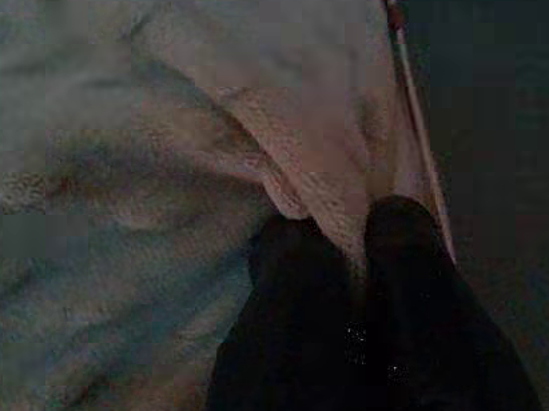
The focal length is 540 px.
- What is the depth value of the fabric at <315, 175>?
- 8.0 cm
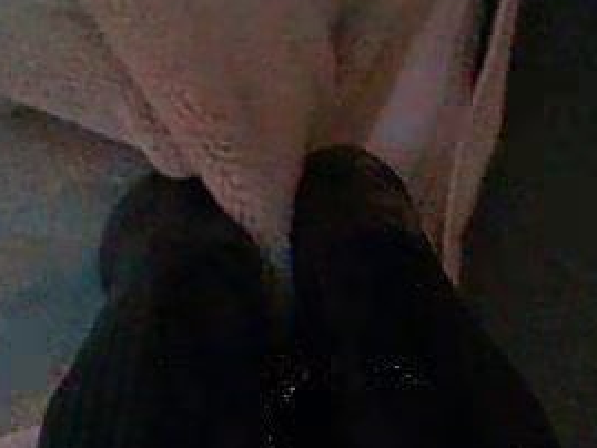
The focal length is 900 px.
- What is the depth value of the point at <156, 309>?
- 6.7 cm
